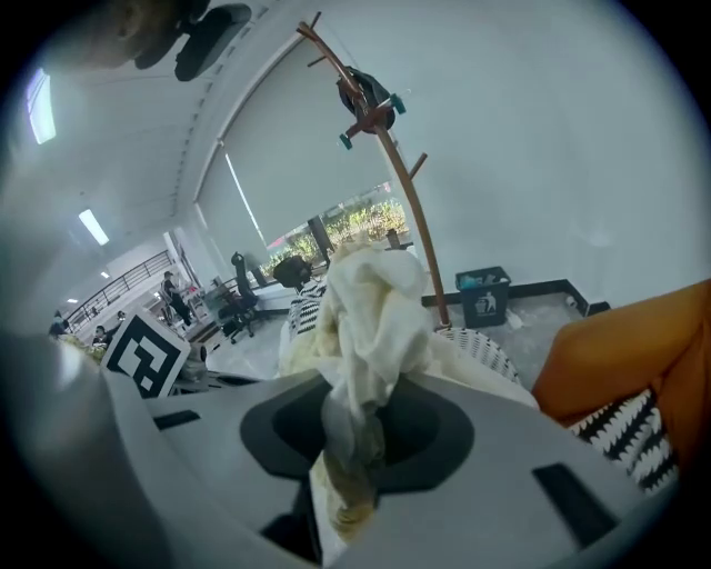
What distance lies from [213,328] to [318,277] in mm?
2730

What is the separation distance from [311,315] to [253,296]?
164.1 cm

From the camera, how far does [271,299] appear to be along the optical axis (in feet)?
6.829

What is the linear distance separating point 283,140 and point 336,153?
570mm

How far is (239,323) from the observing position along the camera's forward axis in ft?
6.955

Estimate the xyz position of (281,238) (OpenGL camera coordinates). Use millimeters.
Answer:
(-867, 529, -1716)

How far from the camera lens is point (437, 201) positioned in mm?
809

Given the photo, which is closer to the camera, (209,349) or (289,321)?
(289,321)

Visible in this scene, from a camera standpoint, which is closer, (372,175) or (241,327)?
(372,175)

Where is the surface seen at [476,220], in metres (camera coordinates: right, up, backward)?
(0.620, 0.351, -0.759)

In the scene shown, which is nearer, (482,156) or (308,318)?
(482,156)

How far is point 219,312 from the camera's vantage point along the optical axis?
204.6 centimetres

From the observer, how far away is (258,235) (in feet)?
6.085

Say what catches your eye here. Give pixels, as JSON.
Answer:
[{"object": "garment", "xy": [366, 299]}]

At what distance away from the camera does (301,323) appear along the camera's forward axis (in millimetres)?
1020

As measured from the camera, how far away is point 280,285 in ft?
6.858

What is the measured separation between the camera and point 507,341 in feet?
2.105

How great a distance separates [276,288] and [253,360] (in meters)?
0.943
